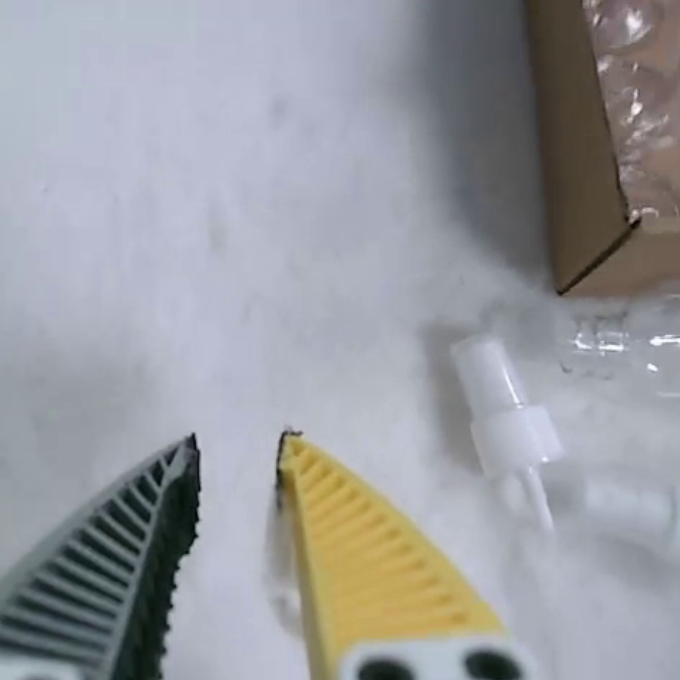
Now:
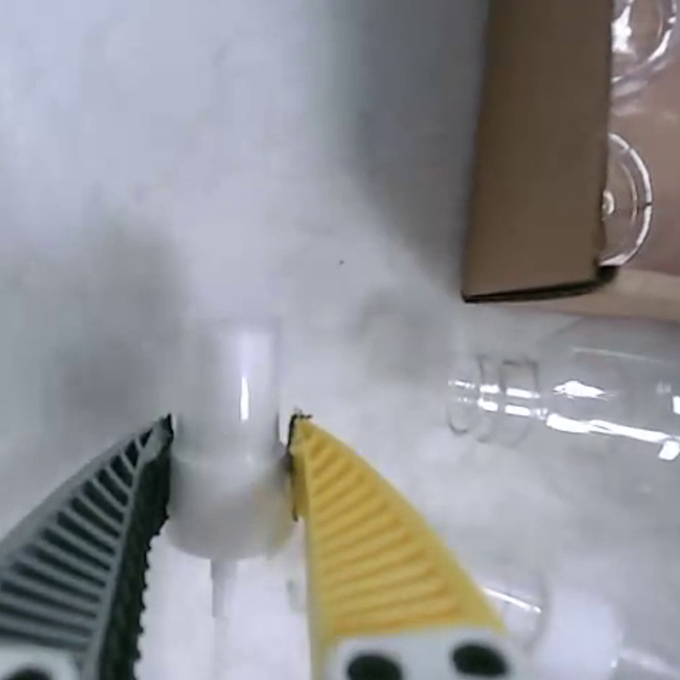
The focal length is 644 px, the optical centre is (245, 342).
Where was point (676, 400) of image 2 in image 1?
out of view
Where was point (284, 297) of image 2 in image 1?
[424, 309]
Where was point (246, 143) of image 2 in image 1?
[384, 216]
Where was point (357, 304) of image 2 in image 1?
[478, 308]
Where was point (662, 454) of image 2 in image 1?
out of view
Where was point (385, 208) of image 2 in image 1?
[487, 243]
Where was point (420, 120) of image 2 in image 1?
[502, 185]
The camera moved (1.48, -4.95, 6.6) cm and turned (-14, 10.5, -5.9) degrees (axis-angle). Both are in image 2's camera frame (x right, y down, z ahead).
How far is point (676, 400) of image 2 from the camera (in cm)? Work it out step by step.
Match in image 1: out of view, so can't triangulate
Depth by eye ≈ 15.7 cm
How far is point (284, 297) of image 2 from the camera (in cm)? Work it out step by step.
Match in image 1: (424, 309)
Lens distortion: small
Without the rotation = (424, 309) rotated by (14, -10.5, 5.9) degrees = (317, 163)
Shift in y = 163 − 297 = -134 px
Pixels from centre = 163 − 342 = -179 px
Depth = (focal length × move down − pixels from centre × move ahead) ÷ shift = (644 × (-4.95) − (-179) × 6.6) ÷ (-134) = (-3187.8 − (-1181.4)) ÷ (-134) = -2006.4 ÷ (-134) = 15.0 cm
